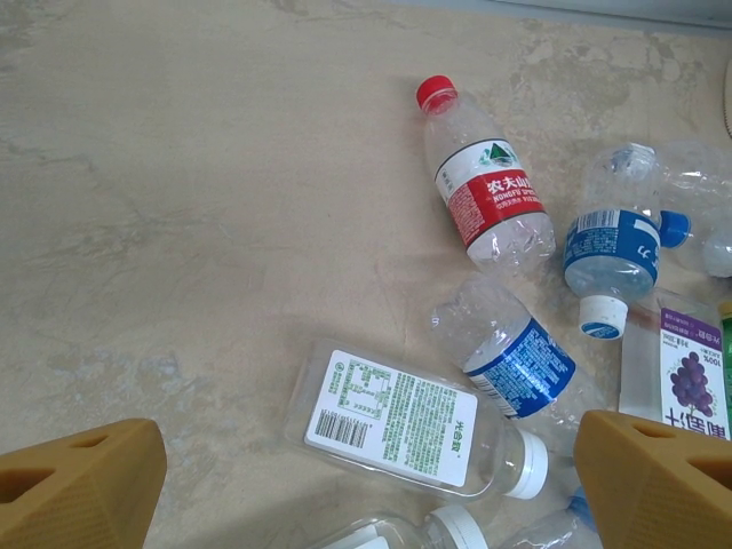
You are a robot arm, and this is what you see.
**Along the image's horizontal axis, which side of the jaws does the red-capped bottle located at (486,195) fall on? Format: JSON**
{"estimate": "right"}

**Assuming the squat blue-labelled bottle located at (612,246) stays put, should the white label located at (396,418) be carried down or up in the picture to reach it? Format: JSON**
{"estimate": "up"}

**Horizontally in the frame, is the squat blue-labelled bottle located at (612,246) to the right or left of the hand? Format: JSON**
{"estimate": "right"}

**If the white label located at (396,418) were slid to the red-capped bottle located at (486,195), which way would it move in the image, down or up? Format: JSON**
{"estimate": "up"}

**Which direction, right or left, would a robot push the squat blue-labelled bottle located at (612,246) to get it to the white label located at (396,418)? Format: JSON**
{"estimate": "left"}

